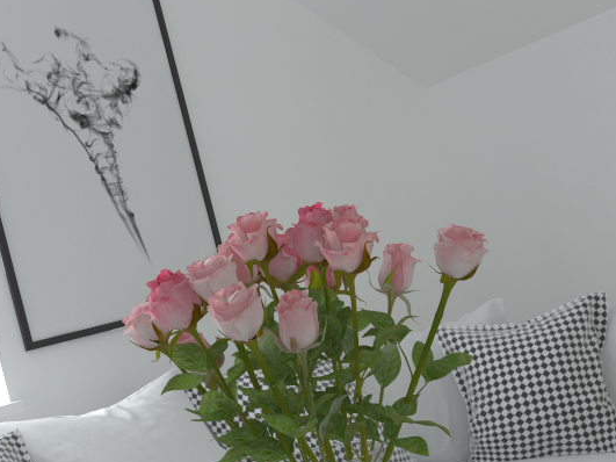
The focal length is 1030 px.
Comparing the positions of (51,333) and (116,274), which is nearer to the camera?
(51,333)

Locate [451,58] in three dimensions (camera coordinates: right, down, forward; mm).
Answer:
(501, -603, 3745)

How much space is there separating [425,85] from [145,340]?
288 cm

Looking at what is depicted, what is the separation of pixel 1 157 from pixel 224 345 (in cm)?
170

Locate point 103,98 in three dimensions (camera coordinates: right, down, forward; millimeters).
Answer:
(-583, -379, 2937)

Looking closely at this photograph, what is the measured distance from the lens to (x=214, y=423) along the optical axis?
96.6 inches

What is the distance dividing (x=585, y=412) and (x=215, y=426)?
934mm

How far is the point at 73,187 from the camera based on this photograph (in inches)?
110

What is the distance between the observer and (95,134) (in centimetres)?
289

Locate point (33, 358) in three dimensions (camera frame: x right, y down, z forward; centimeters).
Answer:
(-71, 33, 261)

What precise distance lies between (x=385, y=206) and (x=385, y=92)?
0.43 meters

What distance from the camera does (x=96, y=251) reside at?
9.21 ft

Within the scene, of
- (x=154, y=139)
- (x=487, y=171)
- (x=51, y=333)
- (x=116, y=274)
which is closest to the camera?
(x=51, y=333)

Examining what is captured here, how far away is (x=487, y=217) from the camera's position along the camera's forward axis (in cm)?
382

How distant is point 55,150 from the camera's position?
9.15 feet

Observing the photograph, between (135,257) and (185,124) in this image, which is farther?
(185,124)

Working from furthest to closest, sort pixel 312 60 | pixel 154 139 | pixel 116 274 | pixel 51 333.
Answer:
pixel 312 60 > pixel 154 139 > pixel 116 274 > pixel 51 333

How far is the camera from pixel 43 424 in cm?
221

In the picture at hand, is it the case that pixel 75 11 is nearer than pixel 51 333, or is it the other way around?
pixel 51 333

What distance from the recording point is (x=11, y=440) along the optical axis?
2.16 metres

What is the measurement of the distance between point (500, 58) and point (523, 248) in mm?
667

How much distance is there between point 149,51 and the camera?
308cm

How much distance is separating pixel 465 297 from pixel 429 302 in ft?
0.66
